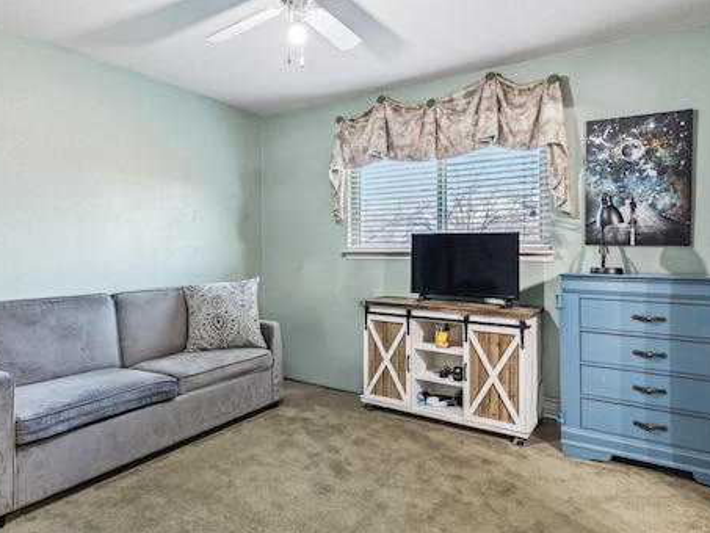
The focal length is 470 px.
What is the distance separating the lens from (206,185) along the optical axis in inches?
155

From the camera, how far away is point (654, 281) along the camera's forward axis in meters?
2.65

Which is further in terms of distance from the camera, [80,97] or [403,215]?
[403,215]

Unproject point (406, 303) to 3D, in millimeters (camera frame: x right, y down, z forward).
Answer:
(349, 257, 3414)

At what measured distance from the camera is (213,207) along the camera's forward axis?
4032mm

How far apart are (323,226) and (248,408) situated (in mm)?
1707

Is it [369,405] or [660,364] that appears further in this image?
[369,405]

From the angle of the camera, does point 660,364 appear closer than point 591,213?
Yes

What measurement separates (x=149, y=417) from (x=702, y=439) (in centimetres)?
287

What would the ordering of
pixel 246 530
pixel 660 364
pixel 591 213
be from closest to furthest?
1. pixel 246 530
2. pixel 660 364
3. pixel 591 213

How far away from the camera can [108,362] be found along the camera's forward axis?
289 cm

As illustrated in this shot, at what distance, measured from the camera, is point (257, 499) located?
7.40ft

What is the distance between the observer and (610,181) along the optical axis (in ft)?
10.3

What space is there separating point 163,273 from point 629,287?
310cm

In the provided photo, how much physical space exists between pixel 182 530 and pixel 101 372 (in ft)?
3.89

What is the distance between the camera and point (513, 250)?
322 centimetres

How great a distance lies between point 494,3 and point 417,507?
2.53 meters

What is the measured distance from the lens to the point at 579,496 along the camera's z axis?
2437mm

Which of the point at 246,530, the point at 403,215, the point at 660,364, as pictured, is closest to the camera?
the point at 246,530

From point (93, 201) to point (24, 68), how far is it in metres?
0.89

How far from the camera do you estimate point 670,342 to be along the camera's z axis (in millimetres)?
2655

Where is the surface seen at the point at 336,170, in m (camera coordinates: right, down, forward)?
(-0.17, -0.82, 4.02)

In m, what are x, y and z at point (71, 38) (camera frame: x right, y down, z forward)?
(-1.74, -1.40, 2.71)
